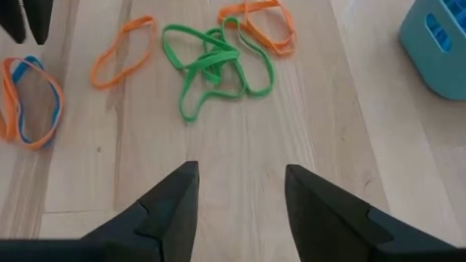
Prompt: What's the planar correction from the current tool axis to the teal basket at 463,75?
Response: 0.169 m right and 0.006 m up

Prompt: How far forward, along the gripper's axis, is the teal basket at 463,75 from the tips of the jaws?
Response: about 0.129 m

